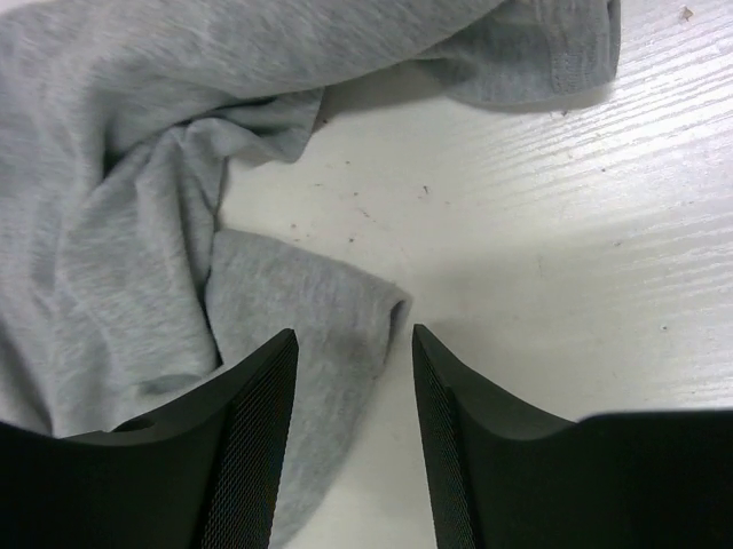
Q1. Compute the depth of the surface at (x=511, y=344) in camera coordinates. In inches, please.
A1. 6.1 inches

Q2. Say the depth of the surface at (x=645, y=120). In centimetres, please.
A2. 12.9 centimetres

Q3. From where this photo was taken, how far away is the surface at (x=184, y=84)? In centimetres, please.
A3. 15.4 centimetres

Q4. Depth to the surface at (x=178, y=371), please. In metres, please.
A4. 0.206 metres

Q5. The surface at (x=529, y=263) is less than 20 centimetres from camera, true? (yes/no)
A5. yes

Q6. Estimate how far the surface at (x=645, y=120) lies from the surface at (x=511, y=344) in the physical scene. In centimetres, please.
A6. 8.0 centimetres

